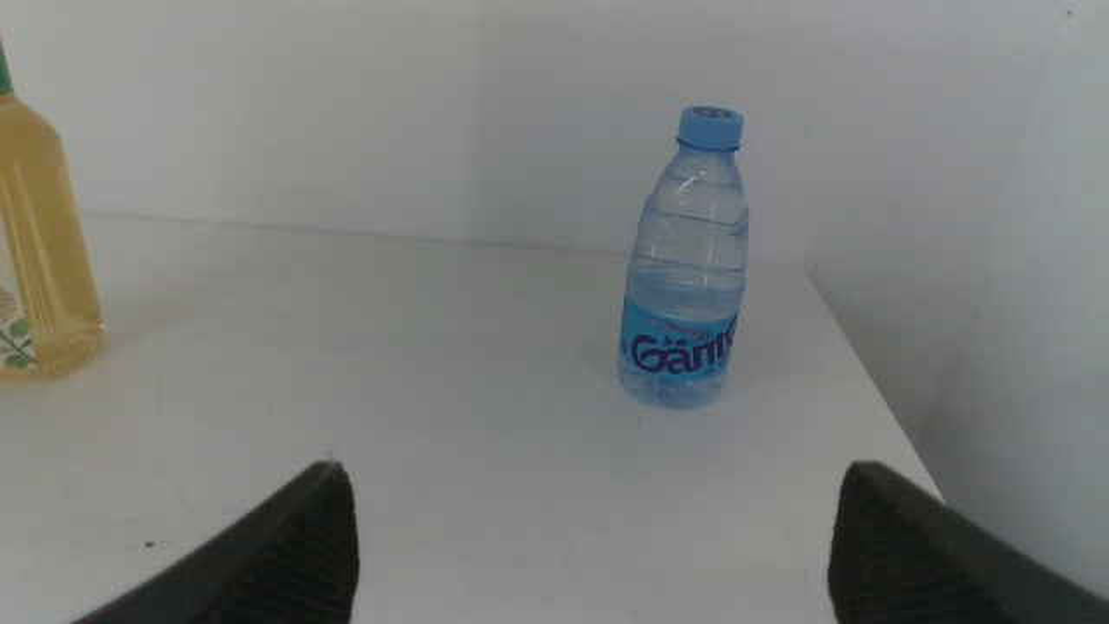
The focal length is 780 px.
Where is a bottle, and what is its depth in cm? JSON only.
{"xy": [687, 267], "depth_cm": 40.6}
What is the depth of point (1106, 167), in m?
0.481
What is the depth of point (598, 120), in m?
0.582
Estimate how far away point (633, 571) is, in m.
0.333
